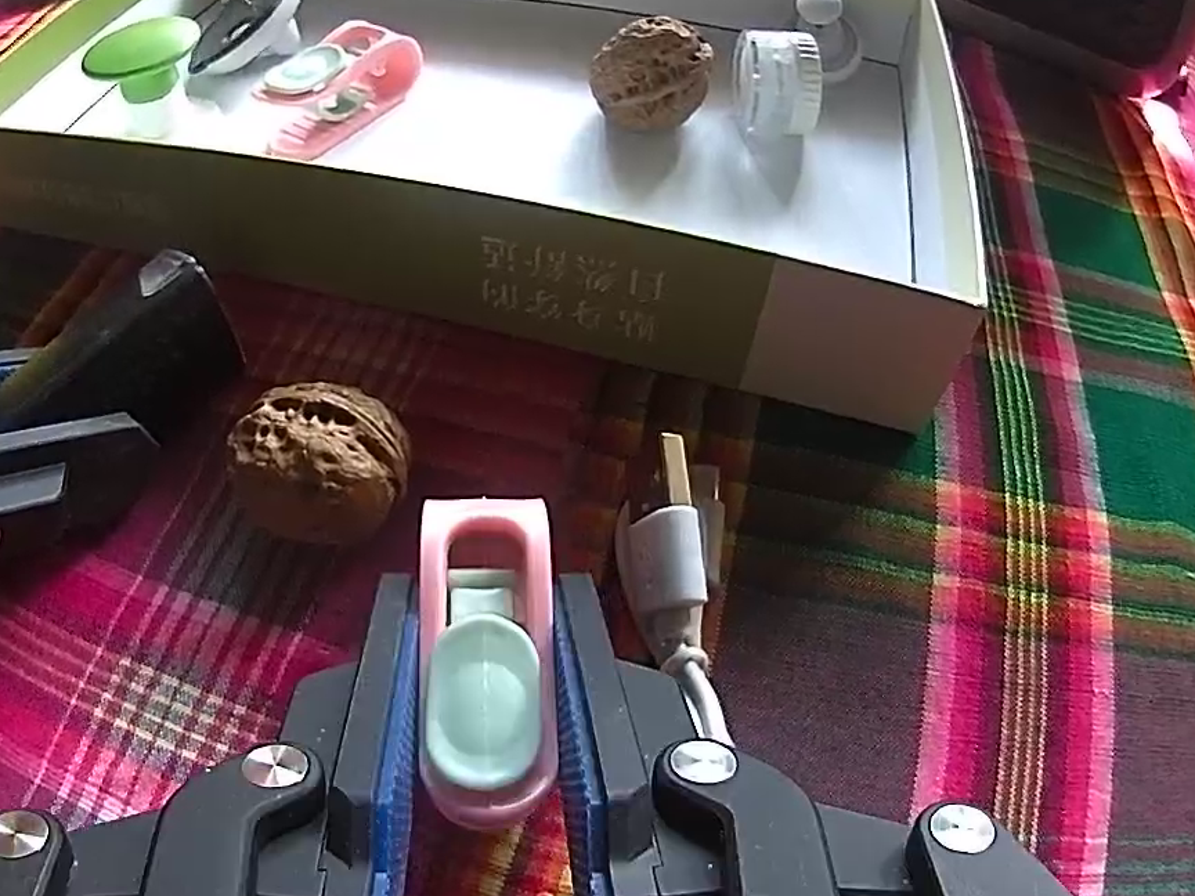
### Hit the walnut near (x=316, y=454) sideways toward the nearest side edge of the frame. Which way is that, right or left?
Left

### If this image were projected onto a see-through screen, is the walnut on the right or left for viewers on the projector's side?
Left

